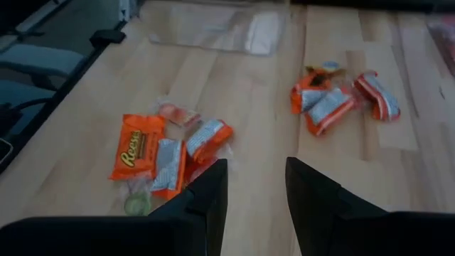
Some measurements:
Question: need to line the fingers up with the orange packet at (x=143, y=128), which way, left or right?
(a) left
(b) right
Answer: a

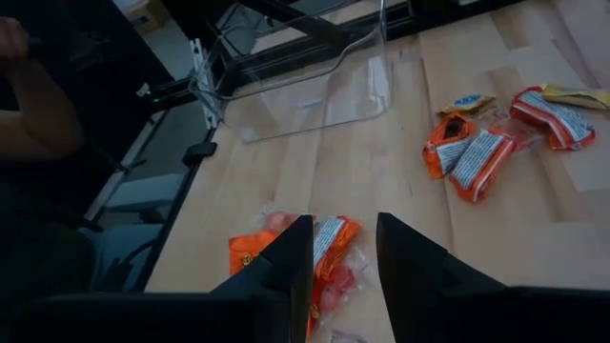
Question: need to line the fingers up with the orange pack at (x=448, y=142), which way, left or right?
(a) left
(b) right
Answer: b

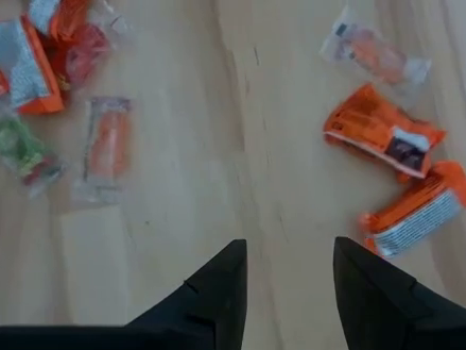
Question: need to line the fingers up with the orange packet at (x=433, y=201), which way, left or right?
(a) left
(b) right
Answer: b

